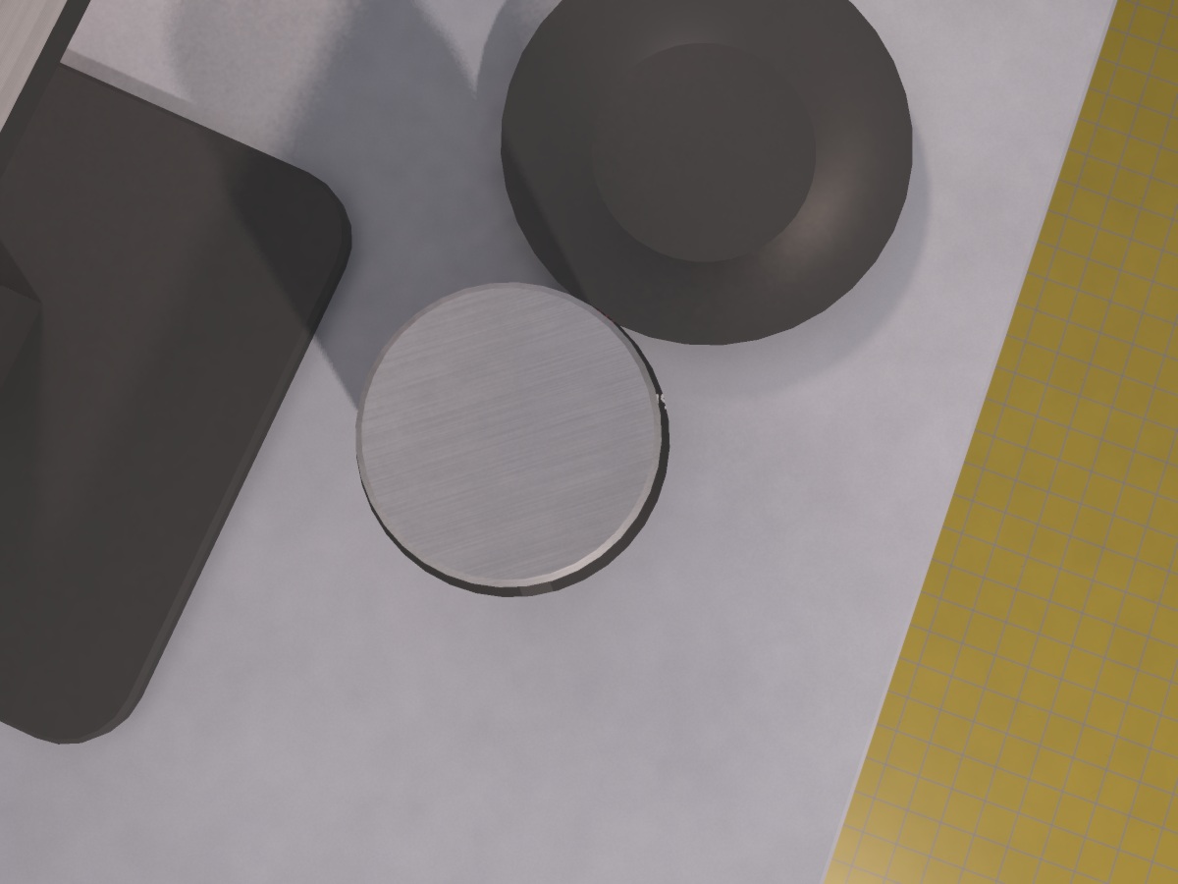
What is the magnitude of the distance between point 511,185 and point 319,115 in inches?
3.16

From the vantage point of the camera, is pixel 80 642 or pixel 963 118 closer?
pixel 80 642

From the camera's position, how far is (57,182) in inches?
16.01

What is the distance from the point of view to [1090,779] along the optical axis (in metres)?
1.17

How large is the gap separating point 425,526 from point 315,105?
201mm

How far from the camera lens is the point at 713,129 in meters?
0.41

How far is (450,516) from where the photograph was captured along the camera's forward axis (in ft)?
0.97

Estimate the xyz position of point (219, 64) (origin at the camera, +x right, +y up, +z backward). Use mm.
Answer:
(-137, 140, -421)

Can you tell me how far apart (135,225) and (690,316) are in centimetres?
20.1

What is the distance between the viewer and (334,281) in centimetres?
40.6

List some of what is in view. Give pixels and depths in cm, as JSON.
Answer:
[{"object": "jar", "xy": [511, 439], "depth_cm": 29.7}]

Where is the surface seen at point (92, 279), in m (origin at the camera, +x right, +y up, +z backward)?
(-0.177, 0.058, -0.404)

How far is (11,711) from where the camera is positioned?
391 millimetres

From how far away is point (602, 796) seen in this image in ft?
1.31

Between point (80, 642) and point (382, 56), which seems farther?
point (382, 56)

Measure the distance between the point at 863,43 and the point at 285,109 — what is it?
0.21 metres

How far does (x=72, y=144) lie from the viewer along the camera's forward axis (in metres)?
0.41
